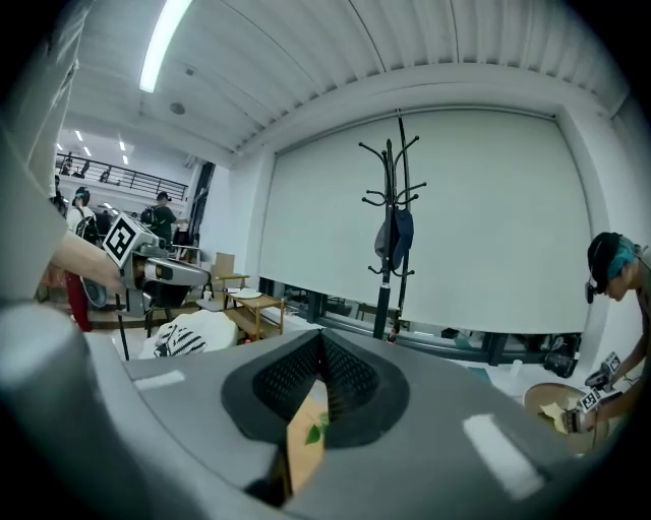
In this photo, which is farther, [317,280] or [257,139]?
[257,139]

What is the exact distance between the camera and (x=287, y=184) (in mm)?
1779

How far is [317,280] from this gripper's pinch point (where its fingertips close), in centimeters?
133.3

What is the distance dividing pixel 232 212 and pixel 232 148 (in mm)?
1241

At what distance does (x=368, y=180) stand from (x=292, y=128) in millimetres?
1199

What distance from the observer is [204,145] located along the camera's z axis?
189.2 centimetres

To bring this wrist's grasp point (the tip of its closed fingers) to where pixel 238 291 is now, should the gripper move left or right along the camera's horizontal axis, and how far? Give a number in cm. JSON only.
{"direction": "left", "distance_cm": 76.0}

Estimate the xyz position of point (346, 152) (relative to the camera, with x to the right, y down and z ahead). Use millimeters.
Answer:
(235, -1006, 1370)

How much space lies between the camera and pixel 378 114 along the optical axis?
116.8 centimetres

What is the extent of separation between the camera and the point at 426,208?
96.6cm

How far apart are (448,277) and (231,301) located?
1.944 m

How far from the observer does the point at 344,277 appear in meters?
1.284

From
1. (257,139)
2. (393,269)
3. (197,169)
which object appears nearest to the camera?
(393,269)

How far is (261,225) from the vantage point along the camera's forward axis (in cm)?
191.9

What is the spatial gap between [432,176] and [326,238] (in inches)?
40.41

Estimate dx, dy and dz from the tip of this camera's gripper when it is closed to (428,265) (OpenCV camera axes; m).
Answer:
(0.736, 0.031, 0.831)

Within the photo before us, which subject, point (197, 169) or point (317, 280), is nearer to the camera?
point (317, 280)

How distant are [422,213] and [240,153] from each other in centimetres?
270.1

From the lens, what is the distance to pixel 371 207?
3.947 feet

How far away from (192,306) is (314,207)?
2233mm

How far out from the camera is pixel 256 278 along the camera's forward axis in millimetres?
1905

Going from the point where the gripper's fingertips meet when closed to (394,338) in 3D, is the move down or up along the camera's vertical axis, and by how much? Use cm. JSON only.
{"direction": "down", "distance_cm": 52.7}

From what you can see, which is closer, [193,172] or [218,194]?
[218,194]

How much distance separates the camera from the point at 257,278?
1.911 m

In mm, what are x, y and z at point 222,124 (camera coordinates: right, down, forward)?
(-1452, -1870, 1590)

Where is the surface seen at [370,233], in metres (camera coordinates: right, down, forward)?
(0.383, -0.163, 1.194)

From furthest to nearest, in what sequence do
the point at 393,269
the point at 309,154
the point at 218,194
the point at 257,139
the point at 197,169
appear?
1. the point at 197,169
2. the point at 218,194
3. the point at 257,139
4. the point at 309,154
5. the point at 393,269
